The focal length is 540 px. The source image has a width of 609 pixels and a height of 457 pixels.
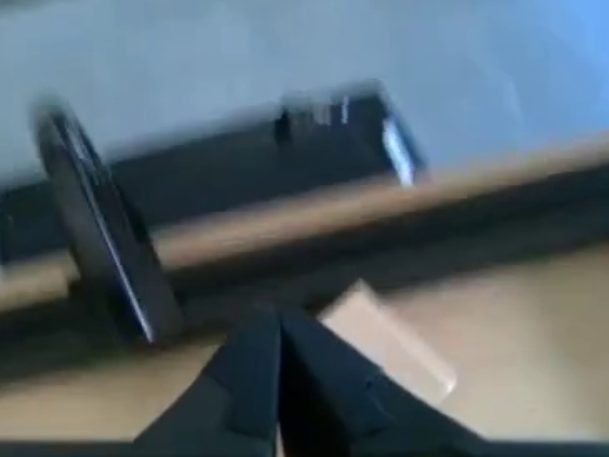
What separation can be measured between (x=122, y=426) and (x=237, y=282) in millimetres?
50

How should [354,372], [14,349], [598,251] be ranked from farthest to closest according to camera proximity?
[598,251], [14,349], [354,372]

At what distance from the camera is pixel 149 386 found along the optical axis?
14.5 cm

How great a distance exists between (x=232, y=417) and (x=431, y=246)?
10.2 centimetres

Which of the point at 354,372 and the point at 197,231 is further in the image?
the point at 197,231

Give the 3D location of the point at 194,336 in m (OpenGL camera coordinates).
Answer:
(-0.030, -0.029, -0.144)

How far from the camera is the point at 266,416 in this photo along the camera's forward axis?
6.3cm

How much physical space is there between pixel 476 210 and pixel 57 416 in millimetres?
129

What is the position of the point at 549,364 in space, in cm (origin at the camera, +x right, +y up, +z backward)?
(6.2, -3.5, -14.8)

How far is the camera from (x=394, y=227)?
15.1cm

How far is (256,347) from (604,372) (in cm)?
10.6

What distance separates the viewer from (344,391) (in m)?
0.072

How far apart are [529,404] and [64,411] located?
4.87 inches

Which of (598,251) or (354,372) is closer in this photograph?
(354,372)

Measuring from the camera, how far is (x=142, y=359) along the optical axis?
0.148m

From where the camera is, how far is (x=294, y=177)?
16.2cm

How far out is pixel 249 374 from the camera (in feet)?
0.242

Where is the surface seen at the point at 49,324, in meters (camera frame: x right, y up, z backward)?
(-0.071, -0.027, -0.140)

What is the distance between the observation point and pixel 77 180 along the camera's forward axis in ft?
0.406

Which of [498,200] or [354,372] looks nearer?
[354,372]

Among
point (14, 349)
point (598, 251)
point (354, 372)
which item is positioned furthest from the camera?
point (598, 251)

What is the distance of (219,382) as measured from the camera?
0.071 meters
